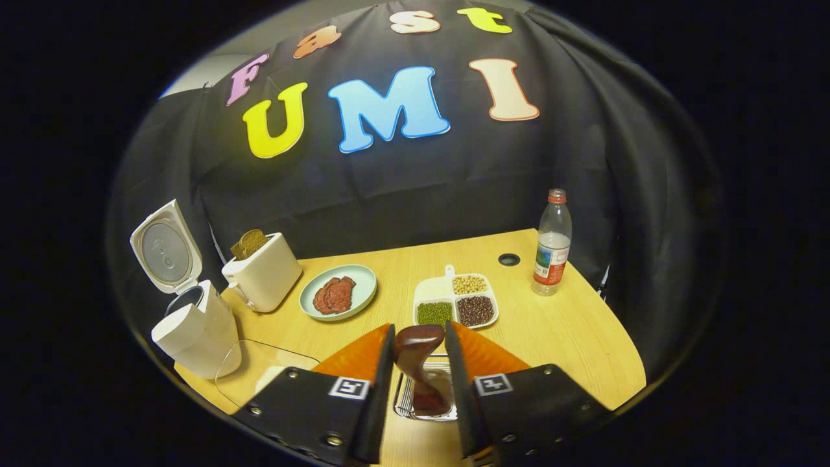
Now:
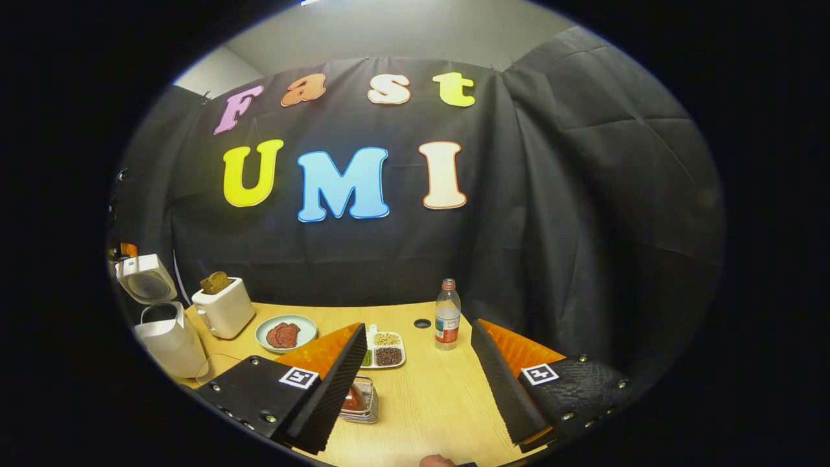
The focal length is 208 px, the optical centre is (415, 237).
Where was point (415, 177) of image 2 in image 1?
[473, 91]
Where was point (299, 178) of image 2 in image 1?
[334, 111]
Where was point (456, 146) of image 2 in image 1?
[511, 63]
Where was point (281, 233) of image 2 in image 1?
[322, 173]
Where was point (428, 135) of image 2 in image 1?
[475, 55]
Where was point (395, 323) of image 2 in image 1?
[475, 261]
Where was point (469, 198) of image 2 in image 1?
[541, 111]
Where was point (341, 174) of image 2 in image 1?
[383, 95]
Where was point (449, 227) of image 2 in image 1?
[524, 143]
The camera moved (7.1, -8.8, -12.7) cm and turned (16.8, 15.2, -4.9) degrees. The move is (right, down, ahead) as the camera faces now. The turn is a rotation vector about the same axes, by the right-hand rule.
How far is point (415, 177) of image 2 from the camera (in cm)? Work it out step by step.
Same point in image 1: (473, 91)
Lens distortion: too large to triangulate
Estimated depth ≈ 76.6 cm
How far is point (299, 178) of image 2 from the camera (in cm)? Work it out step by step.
Same point in image 1: (334, 111)
Lens distortion: too large to triangulate
Estimated depth ≈ 71.3 cm
